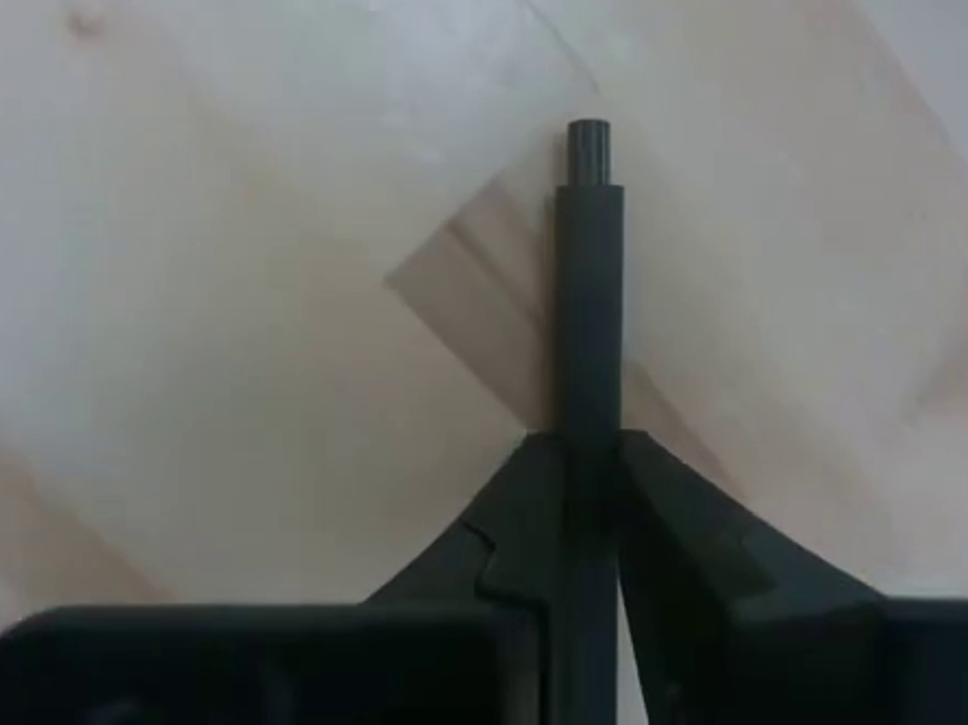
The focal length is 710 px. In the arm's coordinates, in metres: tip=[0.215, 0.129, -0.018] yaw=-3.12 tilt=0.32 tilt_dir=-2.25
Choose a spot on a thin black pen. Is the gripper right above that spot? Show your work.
Thin black pen: at (590, 301)
Going straight down, the gripper lands at: (579, 458)
Gap right in the image ~ 0.000 m
Gap up in the image ~ 0.025 m
Image right, in the arm's axes = (cos(yaw), sin(yaw)) = (cos(-3.12), sin(-3.12)) = (-1.000, -0.022)
Image up, in the arm's axes = (-sin(yaw), cos(yaw)) = (0.022, -1.000)
Move = gap right * image right + gap up * image up = 0.000 * (-1.000, -0.022) + 0.025 * (0.022, -1.000) = (0.001, -0.025) m
Target = tip + move = (0.215, 0.129) + (0.001, -0.025) = (0.216, 0.104) m
Length of the move = sqrt(0.001**2 + (-0.025)**2) = 0.025 m
Lined up (within 0.02 m)? 0.025 >= 0.02, so no
